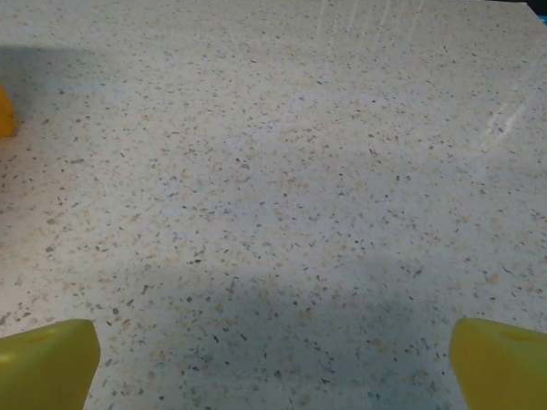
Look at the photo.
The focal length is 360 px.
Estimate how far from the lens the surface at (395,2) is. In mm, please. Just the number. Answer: 381
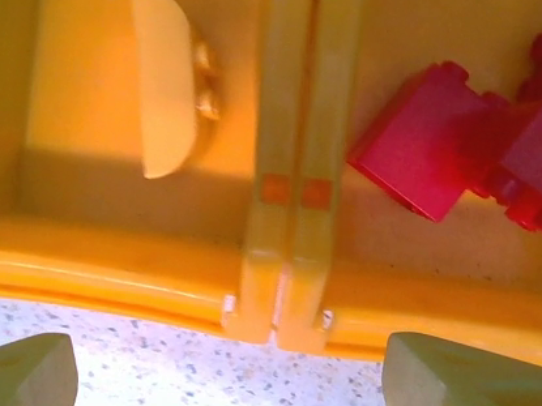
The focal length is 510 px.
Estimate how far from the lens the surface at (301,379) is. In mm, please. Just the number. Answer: 207
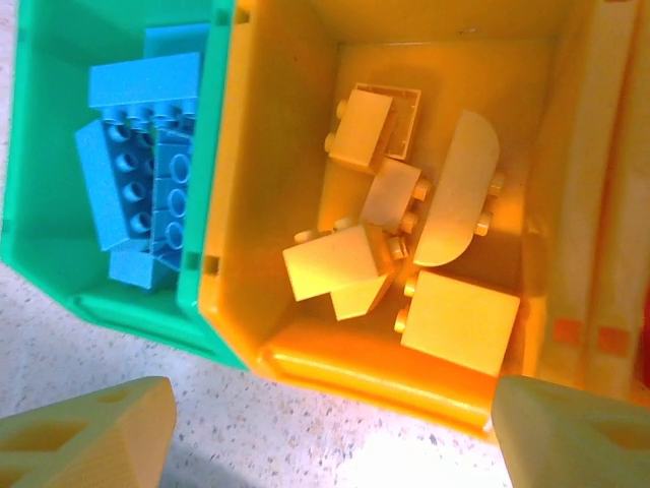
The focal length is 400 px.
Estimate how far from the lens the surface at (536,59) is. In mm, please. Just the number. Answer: 170
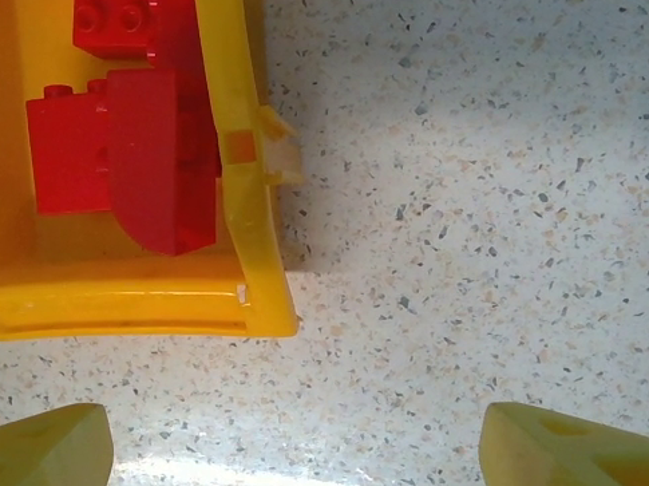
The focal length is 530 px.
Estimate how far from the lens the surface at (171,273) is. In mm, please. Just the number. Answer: 158
